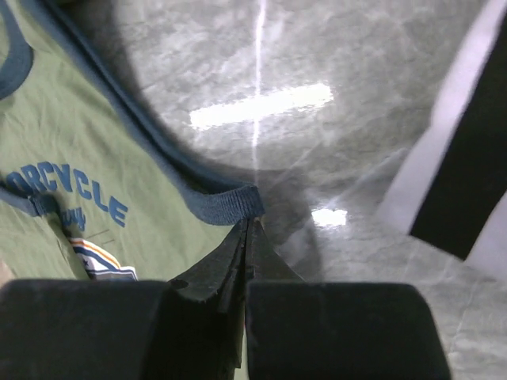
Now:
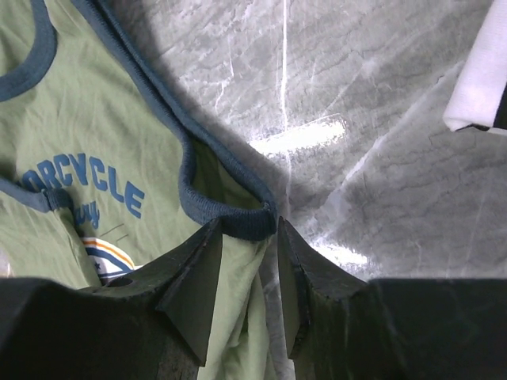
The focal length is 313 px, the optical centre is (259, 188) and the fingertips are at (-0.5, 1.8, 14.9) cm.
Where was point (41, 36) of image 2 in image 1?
[16, 49]
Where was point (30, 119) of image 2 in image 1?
[10, 124]
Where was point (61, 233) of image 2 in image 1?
[49, 234]
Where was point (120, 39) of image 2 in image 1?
[98, 70]
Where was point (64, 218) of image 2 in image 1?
[52, 222]
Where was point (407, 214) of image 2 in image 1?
[352, 259]
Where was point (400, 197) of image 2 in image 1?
[347, 245]
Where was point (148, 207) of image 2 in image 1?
[131, 219]
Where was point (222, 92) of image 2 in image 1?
[199, 134]
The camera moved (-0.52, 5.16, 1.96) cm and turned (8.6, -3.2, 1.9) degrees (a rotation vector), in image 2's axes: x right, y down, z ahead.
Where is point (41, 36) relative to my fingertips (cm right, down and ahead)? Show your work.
Same point in image 1: (16, 49)
Lens distortion: small
Without the rotation = (16, 49) rotated by (-8.6, 3.2, -1.9) degrees = (51, 113)
Parallax in y = 113 - 36 = 77 px
Pixels from centre = 113 - 188 = -75 px
Depth = (focal length × move down - pixels from centre × move ahead) / parallax = (313 × 5.16 - (-75) × 1.96) / 77 = (1615.08 - (-147)) / 77 = 1762.08 / 77 = 22.9 cm
Right of the camera ≈ -16.2 cm
Down from the camera ≈ -11.3 cm
From the fingertips = (right, down, depth) - fingertips = (-16.2, -11.3, 22.9) - (-0.5, 1.8, 14.9) = (-15.7, -13.1, 8.0) cm
Between the fingers? no
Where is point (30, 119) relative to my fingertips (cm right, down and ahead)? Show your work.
Same point in image 1: (10, 124)
Lens distortion: small
Without the rotation = (10, 124) rotated by (-8.6, 3.2, -1.9) degrees = (40, 181)
Parallax in y = 181 - 119 = 62 px
Pixels from centre = 181 - 188 = -7 px
Depth = (focal length × move down - pixels from centre × move ahead) / parallax = (313 × 5.16 - (-7) × 1.96) / 62 = (1615.08 - (-13.72)) / 62 = 1628.8 / 62 = 26.3 cm
Right of the camera ≈ -19.6 cm
Down from the camera ≈ -5.8 cm
From the fingertips = (right, down, depth) - fingertips = (-19.6, -5.8, 26.3) - (-0.5, 1.8, 14.9) = (-19.1, -7.6, 11.4) cm
Between the fingers? no
